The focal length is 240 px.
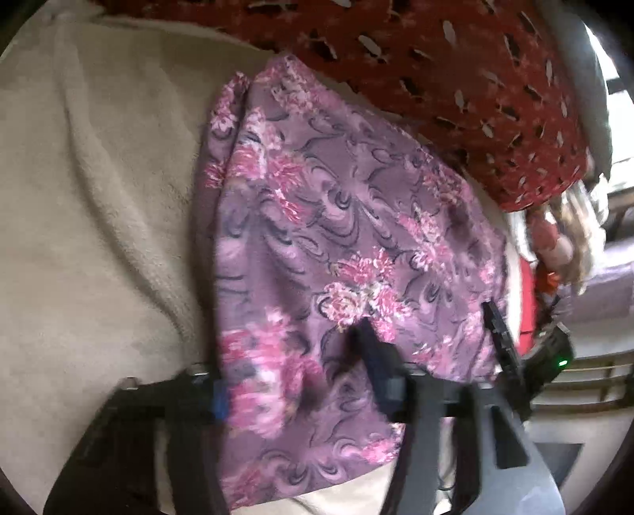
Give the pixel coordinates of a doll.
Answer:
[562, 238]

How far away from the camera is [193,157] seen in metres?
0.11

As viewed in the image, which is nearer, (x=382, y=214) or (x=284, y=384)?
(x=284, y=384)

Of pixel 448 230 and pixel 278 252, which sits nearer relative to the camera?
pixel 278 252

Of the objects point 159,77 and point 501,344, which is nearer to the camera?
point 159,77

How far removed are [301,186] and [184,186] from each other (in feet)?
0.21

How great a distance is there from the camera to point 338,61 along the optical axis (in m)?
0.20

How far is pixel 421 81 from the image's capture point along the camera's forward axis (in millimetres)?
200

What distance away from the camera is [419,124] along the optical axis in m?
0.27

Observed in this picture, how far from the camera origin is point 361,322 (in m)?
0.13

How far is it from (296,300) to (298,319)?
1.0cm

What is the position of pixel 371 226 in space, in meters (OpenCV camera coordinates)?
(0.041, -0.022, 0.154)

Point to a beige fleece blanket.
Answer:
(99,198)

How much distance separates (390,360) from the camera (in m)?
0.09

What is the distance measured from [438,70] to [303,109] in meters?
0.19

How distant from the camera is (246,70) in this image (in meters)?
0.14

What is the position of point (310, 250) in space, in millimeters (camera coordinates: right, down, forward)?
(1, -6, 131)

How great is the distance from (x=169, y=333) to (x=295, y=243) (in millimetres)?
80

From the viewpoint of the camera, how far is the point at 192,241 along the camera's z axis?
0.367ft
